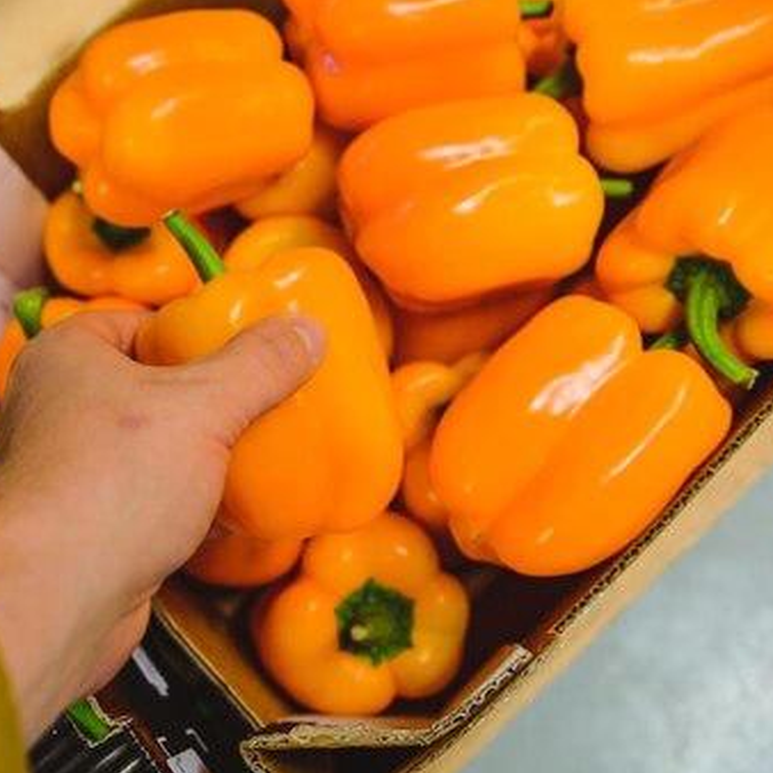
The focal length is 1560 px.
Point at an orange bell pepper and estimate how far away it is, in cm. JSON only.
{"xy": [319, 419], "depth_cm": 50.4}
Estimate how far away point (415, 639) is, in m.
0.567
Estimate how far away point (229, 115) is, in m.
0.546
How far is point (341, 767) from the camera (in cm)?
54.3
